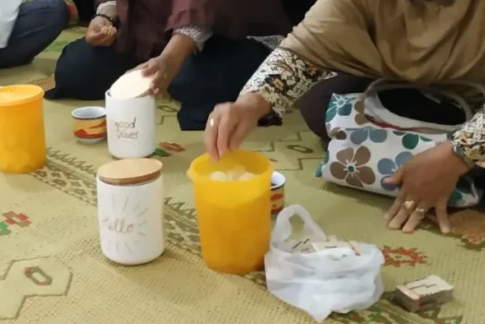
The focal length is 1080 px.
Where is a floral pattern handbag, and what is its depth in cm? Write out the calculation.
Position in the image: (386, 141)
Edge pixels: (326, 132), (469, 174)
Apparent size = √((469 - 326)² + (174 - 132)²) = 149 px
True size ≈ 27.9 cm
Depth = focal length · true size / apparent size = 1080 · 27.9 / 149 = 202.2 cm
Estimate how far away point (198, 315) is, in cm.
174.3
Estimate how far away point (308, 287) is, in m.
1.74
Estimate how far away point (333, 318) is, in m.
1.72
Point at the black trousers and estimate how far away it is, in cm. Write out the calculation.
Position in the image: (186, 87)
Edge pixels: (56, 76), (252, 73)
Apparent size = √((252 - 56)² + (76 - 73)²) = 196 px
True size ≈ 45.2 cm
Depth = focal length · true size / apparent size = 1080 · 45.2 / 196 = 249.1 cm
